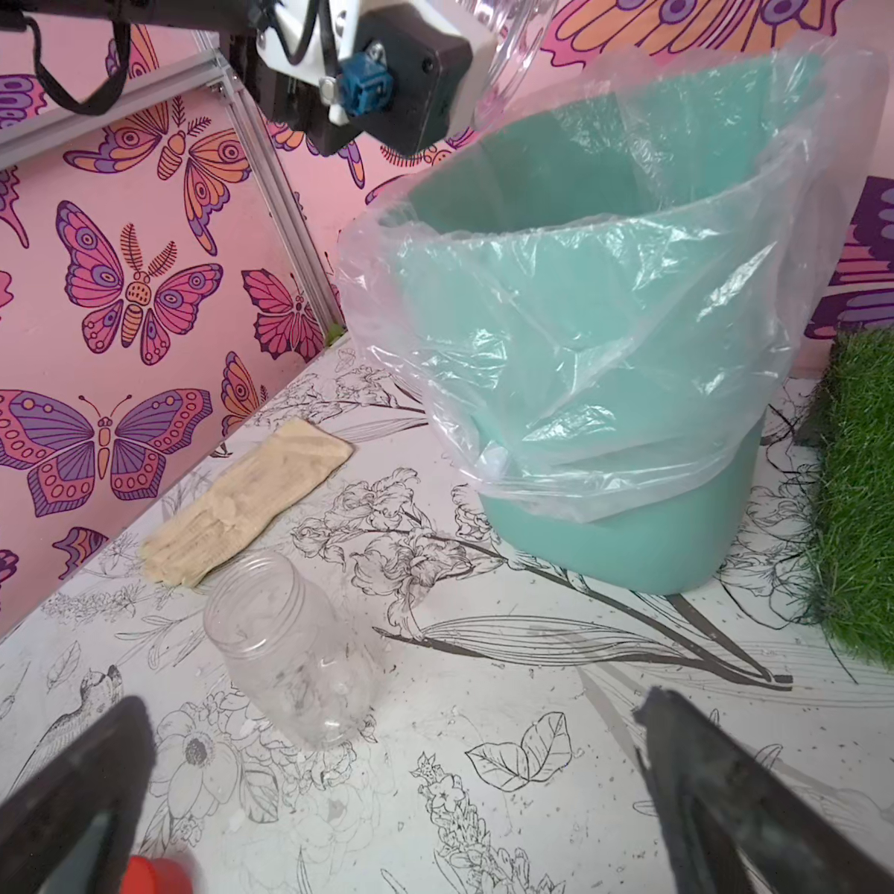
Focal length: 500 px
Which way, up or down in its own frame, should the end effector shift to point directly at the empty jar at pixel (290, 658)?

down

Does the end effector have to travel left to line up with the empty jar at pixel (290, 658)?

yep

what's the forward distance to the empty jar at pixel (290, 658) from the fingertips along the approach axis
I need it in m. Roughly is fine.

0.15

